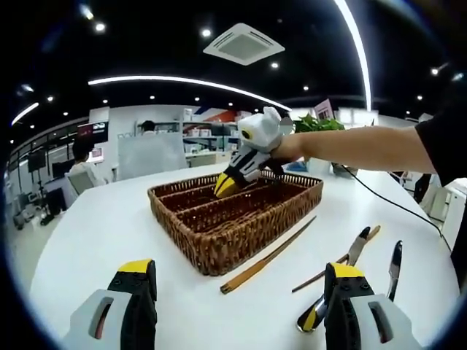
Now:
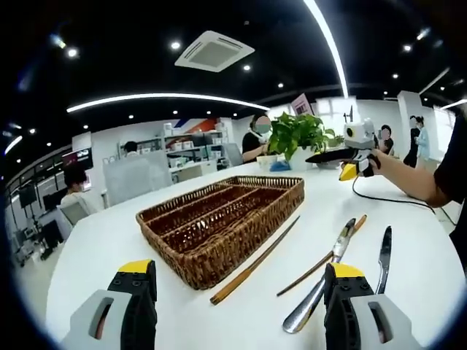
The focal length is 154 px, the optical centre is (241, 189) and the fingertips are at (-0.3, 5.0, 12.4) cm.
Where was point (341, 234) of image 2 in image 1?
[355, 240]
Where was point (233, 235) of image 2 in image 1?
[255, 221]
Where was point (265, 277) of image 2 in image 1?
[280, 271]
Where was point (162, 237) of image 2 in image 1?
[176, 214]
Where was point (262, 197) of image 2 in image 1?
[280, 191]
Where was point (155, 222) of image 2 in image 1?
[168, 199]
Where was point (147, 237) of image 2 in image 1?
[157, 213]
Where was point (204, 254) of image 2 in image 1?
[224, 237]
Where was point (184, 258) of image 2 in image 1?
[201, 238]
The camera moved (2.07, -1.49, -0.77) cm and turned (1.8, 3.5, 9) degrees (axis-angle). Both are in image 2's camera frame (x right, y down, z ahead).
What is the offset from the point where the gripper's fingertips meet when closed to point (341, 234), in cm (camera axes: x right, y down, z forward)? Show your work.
In image 1: (355, 240)
Lens distortion: too large to triangulate
Depth by eye ≈ 19.3 cm
Right of the camera ≈ 15.2 cm
Down from the camera ≈ 6.9 cm
From the fingertips = (right, down, depth) - fingertips = (15.2, 6.9, 19.3) - (-0.3, 5.0, 12.4) = (15.5, 1.9, 6.9) cm
Between the fingers? no
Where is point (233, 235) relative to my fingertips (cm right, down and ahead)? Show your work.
In image 1: (255, 221)
Lens distortion: small
With the camera's turn undone = (255, 221) rotated by (-1.8, -3.5, -9) degrees = (251, 224)
Shift in x = 251 - 233 = 18 px
Pixels from centre = 251 - 241 = 10 px
Depth = (focal length × move right - pixels from centre × move ahead) / shift = (154 × 2.07 - 10 × (-0.77)) / 18 = (318.78 - (-7.7)) / 18 = 326.48 / 18 = 18.1 cm
Right of the camera ≈ -1.1 cm
Down from the camera ≈ 5.6 cm
From the fingertips = (right, down, depth) - fingertips = (-1.1, 5.6, 18.1) - (-0.3, 5.0, 12.4) = (-0.8, 0.6, 5.7) cm
Between the fingers? no
